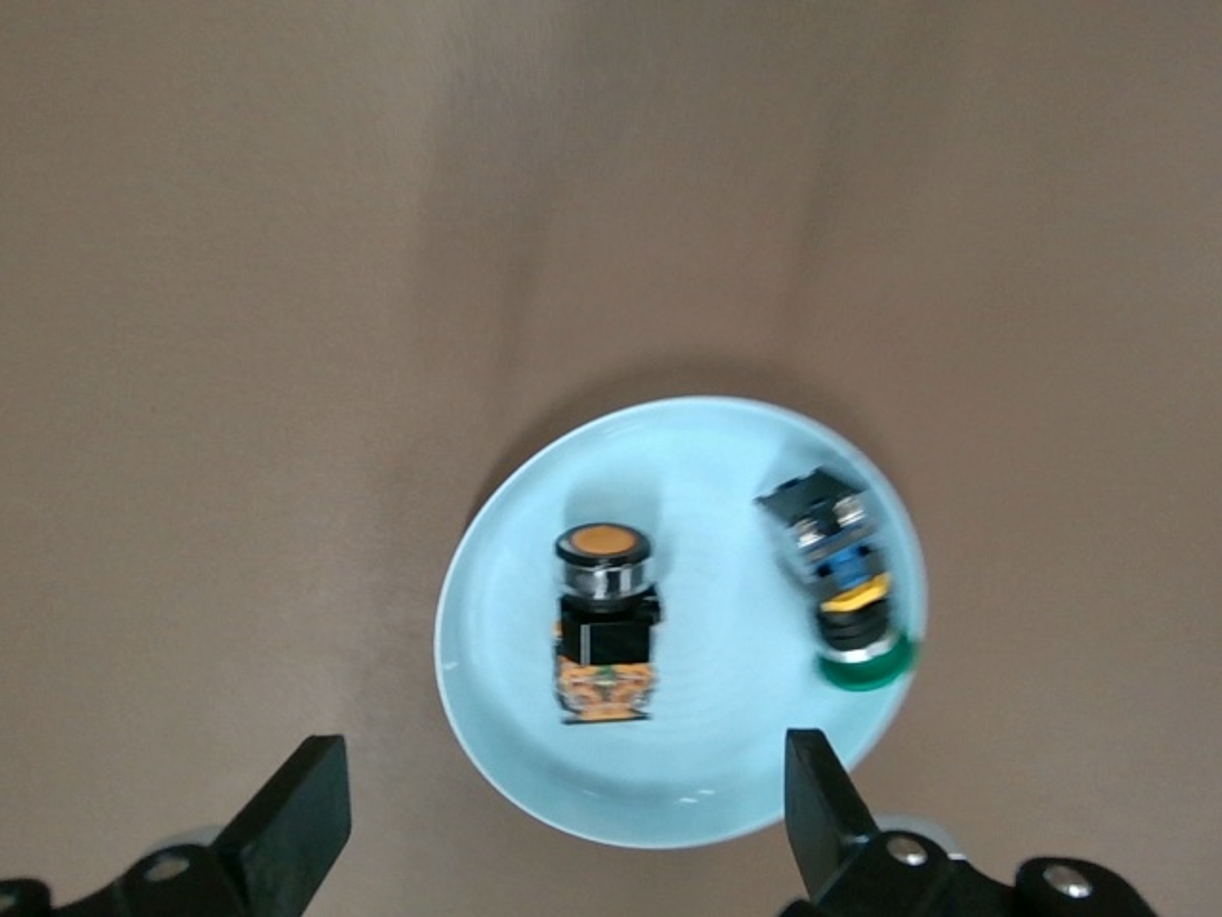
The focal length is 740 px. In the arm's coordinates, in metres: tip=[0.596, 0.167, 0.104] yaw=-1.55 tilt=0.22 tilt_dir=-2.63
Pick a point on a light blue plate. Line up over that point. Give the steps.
Light blue plate: pixel (676, 469)
Going straight down, the gripper lands at: (556, 570)
Gap right in the picture: about 0.047 m
Gap up in the picture: about 0.027 m
Picture right, in the arm's axes = (cos(yaw), sin(yaw)) = (cos(-1.55), sin(-1.55)) = (0.021, -1.000)
Picture up, in the arm's axes = (-sin(yaw), cos(yaw)) = (1.000, 0.021)
Move = gap right * picture right + gap up * picture up = 0.047 * (0.021, -1.000) + 0.027 * (1.000, 0.021) = (0.028, -0.046) m
Goal = tip + move = (0.596, 0.167) + (0.028, -0.046) = (0.624, 0.121) m
Length of the move = sqrt(0.028^2 + (-0.046)^2) = 0.054 m
Lined up already (within 0.02 m)? 0.054 >= 0.02, so no
